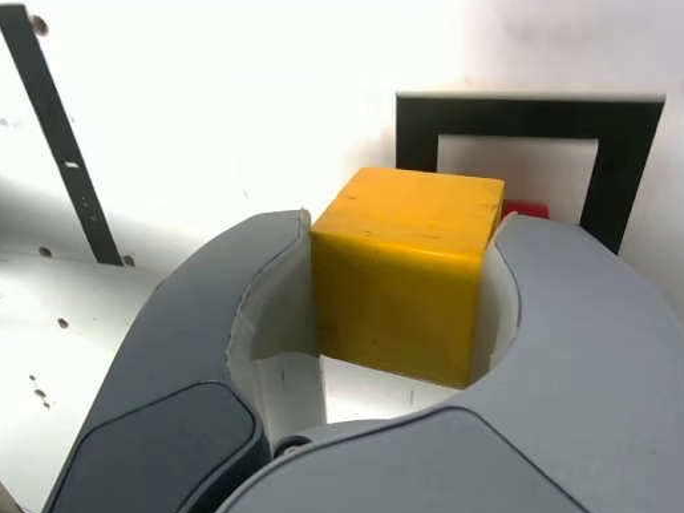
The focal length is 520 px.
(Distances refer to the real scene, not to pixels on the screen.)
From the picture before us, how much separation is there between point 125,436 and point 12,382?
1.526 feet

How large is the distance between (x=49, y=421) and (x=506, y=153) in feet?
1.525

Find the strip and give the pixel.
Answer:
(57, 130)

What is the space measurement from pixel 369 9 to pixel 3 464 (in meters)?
0.628

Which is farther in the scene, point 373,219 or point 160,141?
point 160,141

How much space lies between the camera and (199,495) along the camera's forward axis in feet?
0.201

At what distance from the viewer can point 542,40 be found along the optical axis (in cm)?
19.1

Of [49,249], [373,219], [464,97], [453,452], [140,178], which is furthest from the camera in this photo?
[49,249]

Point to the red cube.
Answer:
[526, 210]

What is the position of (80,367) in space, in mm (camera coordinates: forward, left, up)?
(397, 208, -88)

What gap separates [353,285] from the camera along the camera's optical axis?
118 millimetres

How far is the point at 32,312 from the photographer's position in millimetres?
370

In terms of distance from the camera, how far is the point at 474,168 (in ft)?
0.739

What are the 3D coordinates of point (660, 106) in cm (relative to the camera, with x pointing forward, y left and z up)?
(19.5, -11.6, 5.4)

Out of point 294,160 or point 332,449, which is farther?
point 294,160

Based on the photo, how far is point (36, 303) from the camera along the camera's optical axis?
0.362 metres

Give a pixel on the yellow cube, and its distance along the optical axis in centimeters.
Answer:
(403, 277), 11.3 centimeters

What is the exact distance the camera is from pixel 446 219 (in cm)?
12.1

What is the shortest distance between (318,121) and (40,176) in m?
0.174

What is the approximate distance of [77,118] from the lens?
26.0 centimetres
